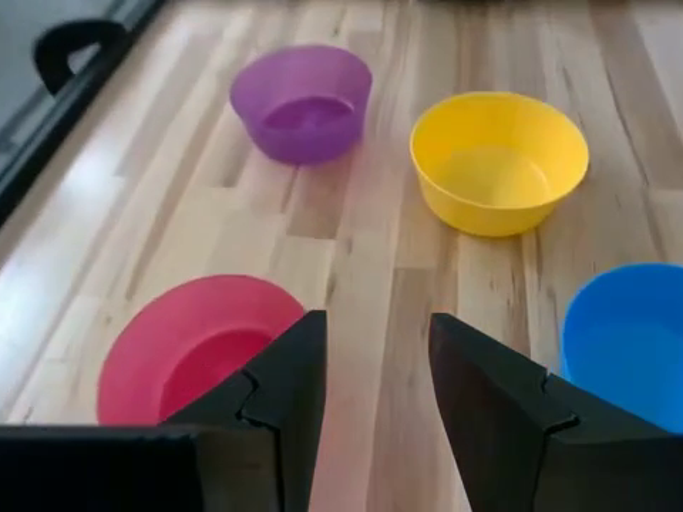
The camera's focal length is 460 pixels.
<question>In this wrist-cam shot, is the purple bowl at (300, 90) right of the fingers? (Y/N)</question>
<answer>N</answer>
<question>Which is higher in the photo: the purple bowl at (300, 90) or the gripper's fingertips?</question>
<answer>the purple bowl at (300, 90)</answer>
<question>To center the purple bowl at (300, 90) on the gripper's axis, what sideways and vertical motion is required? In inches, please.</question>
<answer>2.0 inches to the left, 2.3 inches up</answer>
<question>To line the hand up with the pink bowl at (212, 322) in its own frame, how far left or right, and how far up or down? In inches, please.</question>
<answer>3.7 inches to the left, 3.2 inches down</answer>
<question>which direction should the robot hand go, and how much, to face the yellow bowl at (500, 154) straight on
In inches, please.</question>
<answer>4.6 inches to the right, 0.4 inches up</answer>
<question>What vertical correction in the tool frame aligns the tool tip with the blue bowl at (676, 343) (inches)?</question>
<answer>3.3 inches down</answer>
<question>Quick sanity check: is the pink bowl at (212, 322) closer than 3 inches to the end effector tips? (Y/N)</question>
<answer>N</answer>
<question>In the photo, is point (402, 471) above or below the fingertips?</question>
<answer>below</answer>
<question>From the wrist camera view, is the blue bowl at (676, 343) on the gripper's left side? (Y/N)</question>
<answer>N</answer>
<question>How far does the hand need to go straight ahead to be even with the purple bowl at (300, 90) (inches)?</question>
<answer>14.7 inches</answer>
